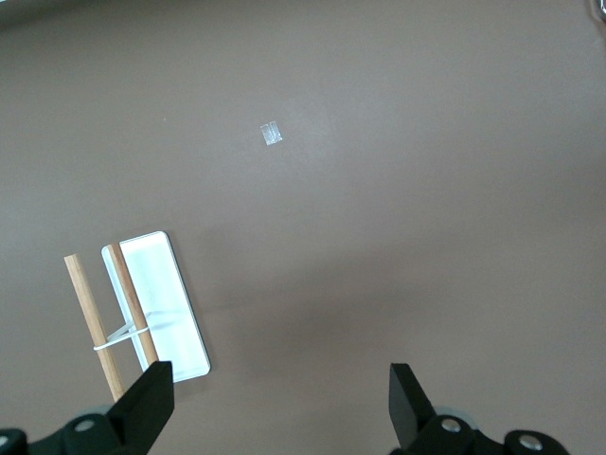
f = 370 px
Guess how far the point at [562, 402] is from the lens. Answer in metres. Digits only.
0.581
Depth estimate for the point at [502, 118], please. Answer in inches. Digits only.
21.2
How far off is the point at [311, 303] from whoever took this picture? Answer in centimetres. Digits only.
57.6
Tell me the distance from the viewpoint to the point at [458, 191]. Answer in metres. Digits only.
0.551
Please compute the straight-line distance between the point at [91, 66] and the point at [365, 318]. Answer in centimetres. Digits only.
56.8
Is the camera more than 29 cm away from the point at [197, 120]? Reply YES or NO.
YES
